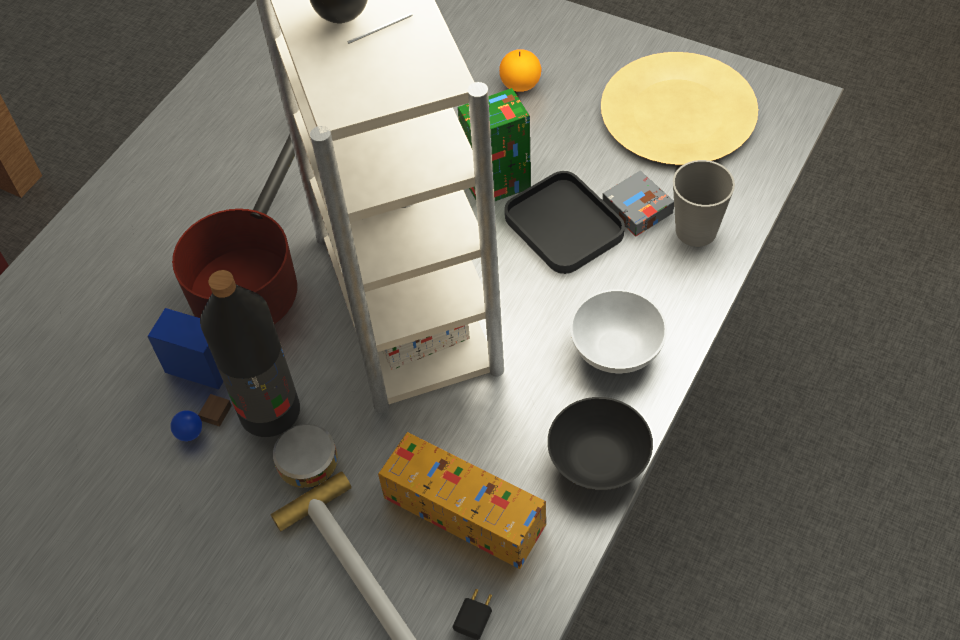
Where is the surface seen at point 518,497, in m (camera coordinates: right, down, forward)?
(0.049, 0.227, 1.556)

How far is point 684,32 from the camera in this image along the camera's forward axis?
332.9cm

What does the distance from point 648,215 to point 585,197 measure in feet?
0.38

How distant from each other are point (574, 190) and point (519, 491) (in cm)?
57.6

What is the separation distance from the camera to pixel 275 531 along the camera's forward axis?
162.5 centimetres

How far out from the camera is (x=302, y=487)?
1654mm

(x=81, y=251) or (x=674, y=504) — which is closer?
(x=81, y=251)

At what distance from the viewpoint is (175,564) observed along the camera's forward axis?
1.60 m

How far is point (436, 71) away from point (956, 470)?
1712mm

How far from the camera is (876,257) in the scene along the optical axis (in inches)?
112.72

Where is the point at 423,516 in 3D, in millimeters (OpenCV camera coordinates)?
(-75, 261, 1617)

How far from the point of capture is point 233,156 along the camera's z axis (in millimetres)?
2017

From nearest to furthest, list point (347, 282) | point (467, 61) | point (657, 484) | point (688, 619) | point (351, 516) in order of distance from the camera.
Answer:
1. point (347, 282)
2. point (351, 516)
3. point (467, 61)
4. point (688, 619)
5. point (657, 484)

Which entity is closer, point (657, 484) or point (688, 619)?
point (688, 619)

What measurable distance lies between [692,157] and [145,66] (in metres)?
1.94

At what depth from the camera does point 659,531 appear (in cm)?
249.3

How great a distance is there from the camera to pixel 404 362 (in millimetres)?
1740

